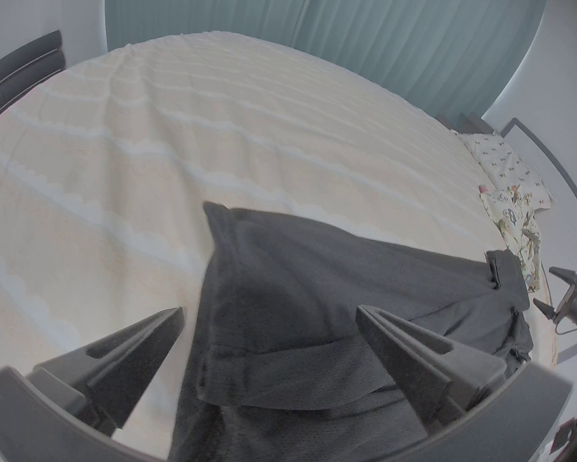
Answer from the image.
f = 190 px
So how far away from us is the point at (x=365, y=286) in this picture? Reply in plain English.

Looking through the camera, the point at (x=365, y=286) is about 13.4 cm away.

From this vantage point, how far off is the point at (x=220, y=111)? Reply in plain English.

By my estimate, the point at (x=220, y=111) is 18.9 cm from the camera.

Which is the more faraway one, the point at (x=345, y=135) or the point at (x=99, y=214)? Reply in plain English.

Of the point at (x=345, y=135) and the point at (x=99, y=214), the one sitting further away is the point at (x=345, y=135).

